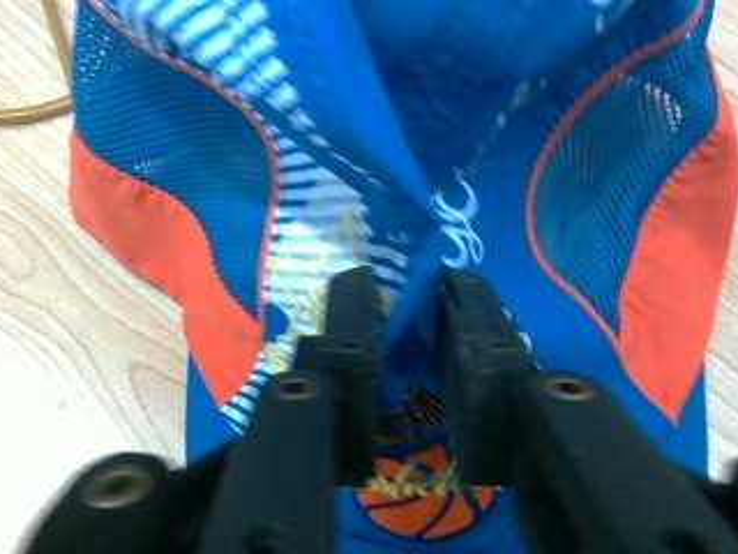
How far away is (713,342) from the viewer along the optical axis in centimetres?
15.7

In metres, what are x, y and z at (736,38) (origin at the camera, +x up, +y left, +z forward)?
(0.085, -0.131, 0.179)

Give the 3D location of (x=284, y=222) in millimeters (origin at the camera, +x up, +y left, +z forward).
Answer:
(12, 18, 107)

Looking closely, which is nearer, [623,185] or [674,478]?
[674,478]

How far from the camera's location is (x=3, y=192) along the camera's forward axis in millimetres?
186

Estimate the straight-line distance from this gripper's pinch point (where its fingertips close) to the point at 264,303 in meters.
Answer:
0.032

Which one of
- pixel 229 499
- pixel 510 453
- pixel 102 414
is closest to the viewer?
pixel 229 499

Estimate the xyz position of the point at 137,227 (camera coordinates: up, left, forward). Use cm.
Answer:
(1.5, 7.1, 15.1)

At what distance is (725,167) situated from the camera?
0.154 meters

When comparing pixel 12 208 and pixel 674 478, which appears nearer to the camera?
pixel 674 478

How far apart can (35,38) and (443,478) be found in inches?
8.91

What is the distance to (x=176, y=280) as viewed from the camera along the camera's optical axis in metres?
0.161

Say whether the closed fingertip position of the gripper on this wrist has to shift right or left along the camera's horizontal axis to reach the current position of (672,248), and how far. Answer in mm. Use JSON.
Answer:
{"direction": "right", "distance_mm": 83}

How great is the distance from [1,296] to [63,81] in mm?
86

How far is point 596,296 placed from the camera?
0.139 m

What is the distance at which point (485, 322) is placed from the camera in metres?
0.083

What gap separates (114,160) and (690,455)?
0.579ft

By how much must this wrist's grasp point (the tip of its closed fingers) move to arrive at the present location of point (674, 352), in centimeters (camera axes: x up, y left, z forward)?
(-1.5, -8.1, 3.2)

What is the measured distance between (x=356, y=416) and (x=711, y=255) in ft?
0.441

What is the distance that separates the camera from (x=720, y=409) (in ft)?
0.500

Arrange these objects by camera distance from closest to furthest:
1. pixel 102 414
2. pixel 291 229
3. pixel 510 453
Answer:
pixel 510 453
pixel 291 229
pixel 102 414

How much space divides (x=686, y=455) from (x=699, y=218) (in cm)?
7.0

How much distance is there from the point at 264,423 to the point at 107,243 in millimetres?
133

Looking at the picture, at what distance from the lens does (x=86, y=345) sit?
0.560ft

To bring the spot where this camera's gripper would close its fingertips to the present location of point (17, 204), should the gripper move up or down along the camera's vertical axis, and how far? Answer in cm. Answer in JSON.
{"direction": "up", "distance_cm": 3.4}

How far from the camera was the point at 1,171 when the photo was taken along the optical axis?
0.615 feet

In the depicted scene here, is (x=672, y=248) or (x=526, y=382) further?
(x=672, y=248)
